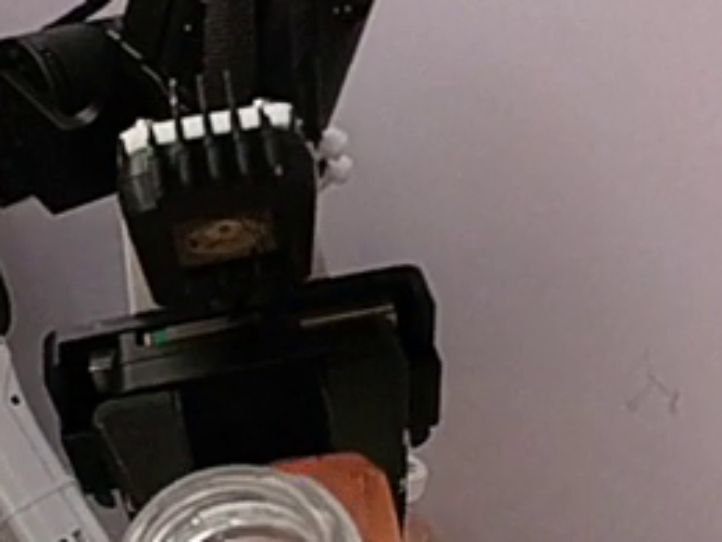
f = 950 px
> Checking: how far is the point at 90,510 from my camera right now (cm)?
53.6 cm
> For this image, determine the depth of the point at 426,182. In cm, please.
59.6 cm
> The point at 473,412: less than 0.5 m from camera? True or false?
false
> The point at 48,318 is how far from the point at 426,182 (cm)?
29.1 cm
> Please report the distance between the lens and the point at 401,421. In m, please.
0.226 m
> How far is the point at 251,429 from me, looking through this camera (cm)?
22.0 cm
